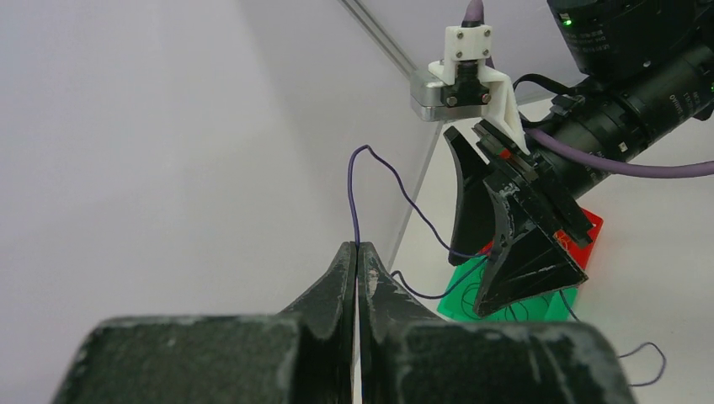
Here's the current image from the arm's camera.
Range to point [394, 16]? Measure in millimeters.
861 mm
How far is point [99, 269] from point [394, 16]? Measure in millimeters.
786 mm
With point [626, 350] as zero, what's the depth of point [247, 143]? Measure in millimeters.
213 mm
Need the closer of point [613, 383] and point [99, 269] to the camera.
point [613, 383]
Estimate the camera's range to point [199, 40]. Measure in millimeters.
650 mm
So how far away from us is point [556, 296] in this picture? Measure in millimeters.
537 mm
In three-dimensional space, how far apart are point [626, 350] and point [556, 296]? Measure in millimeters.
103 mm
